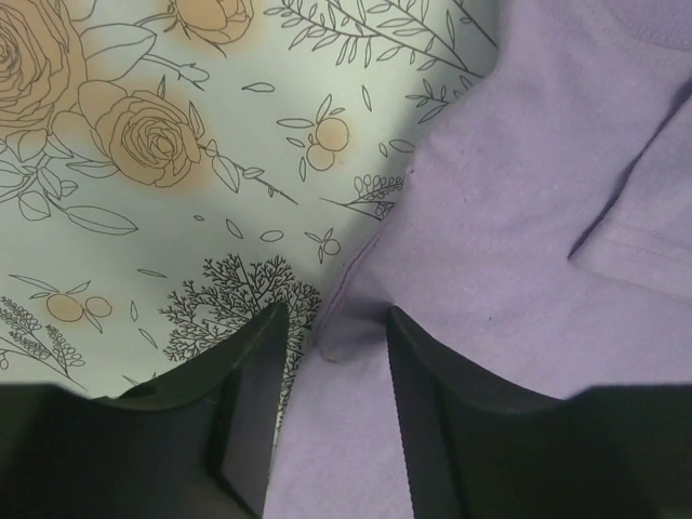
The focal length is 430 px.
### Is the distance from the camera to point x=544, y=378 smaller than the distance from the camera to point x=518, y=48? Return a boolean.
False

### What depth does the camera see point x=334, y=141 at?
0.126m.

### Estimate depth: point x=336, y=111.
0.122m.

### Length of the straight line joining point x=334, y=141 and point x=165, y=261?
0.067m.

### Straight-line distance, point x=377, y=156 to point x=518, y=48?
0.047m.

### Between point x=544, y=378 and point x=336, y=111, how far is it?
0.137m.

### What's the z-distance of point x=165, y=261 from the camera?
0.138m.

